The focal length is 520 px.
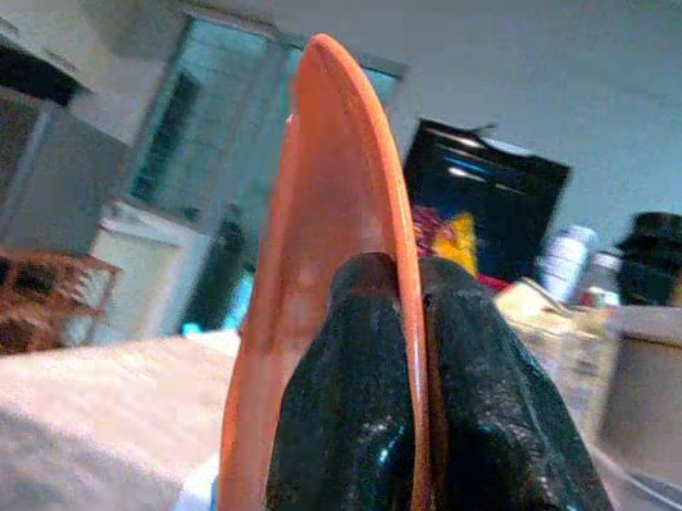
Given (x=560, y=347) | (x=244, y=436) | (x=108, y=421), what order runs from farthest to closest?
(x=560, y=347) → (x=108, y=421) → (x=244, y=436)

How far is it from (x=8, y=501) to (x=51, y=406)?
0.170 feet

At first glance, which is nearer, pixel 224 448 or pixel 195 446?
pixel 224 448

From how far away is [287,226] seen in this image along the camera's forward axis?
0.696ft

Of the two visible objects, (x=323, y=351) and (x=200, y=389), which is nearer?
(x=323, y=351)

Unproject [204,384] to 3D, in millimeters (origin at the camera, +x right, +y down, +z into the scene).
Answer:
(-125, 118, 483)

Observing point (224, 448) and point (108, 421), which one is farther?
point (108, 421)

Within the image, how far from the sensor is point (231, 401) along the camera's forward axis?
24.0 centimetres

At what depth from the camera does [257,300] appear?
232 mm

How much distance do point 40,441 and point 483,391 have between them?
0.32 meters

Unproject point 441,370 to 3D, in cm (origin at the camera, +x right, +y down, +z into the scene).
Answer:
(1.3, 1.4, 6.5)

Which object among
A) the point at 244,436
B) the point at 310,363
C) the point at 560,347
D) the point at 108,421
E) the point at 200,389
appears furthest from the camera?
the point at 560,347

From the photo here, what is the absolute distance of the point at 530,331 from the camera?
648 mm

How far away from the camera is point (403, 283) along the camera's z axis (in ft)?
0.25

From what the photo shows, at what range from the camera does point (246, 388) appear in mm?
231

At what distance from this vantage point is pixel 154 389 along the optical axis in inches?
16.68

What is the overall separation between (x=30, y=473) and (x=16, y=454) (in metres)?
0.01

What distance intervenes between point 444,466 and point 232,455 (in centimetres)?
18.3

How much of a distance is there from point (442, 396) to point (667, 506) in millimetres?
384

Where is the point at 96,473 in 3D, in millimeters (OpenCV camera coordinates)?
(-137, 122, 300)

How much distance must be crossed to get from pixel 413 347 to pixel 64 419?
0.32m

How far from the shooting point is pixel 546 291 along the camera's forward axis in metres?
0.74

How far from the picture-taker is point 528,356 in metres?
0.07
